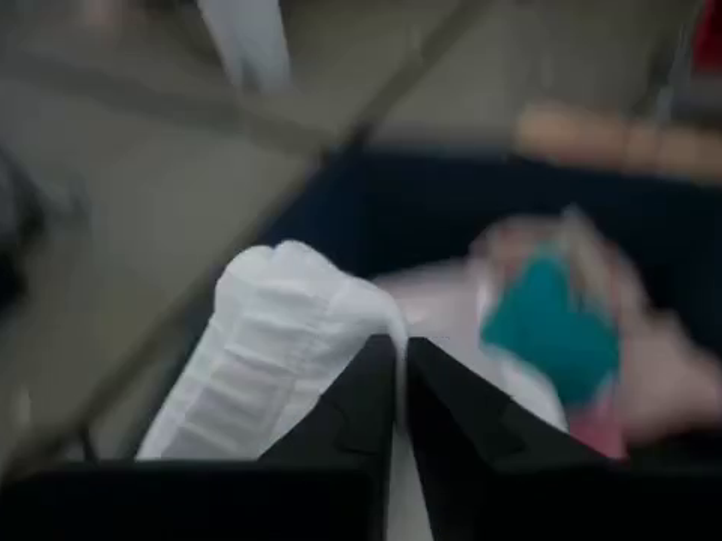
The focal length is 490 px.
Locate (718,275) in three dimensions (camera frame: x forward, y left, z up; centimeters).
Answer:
(30.9, -22.7, -0.3)

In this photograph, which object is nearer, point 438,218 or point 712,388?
point 712,388

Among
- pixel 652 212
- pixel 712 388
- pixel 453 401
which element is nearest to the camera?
pixel 453 401

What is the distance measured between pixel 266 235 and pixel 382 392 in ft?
0.675

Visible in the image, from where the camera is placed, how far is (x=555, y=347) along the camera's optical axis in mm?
253

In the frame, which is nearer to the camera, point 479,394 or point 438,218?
point 479,394

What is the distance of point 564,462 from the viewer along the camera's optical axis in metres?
0.056

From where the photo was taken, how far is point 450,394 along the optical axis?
7.6 cm

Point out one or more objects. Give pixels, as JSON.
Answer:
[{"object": "white cloth", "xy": [273, 353]}]

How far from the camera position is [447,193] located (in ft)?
1.218

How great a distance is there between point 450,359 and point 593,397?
203 mm

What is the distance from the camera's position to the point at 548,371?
0.826ft

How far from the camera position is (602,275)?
0.325m

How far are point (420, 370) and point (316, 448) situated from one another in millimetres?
31

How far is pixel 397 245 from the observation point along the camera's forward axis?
1.378 ft

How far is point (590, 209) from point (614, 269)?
0.150 feet

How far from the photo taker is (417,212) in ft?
1.286

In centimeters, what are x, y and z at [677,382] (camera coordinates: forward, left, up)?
(27.5, -18.0, -6.4)
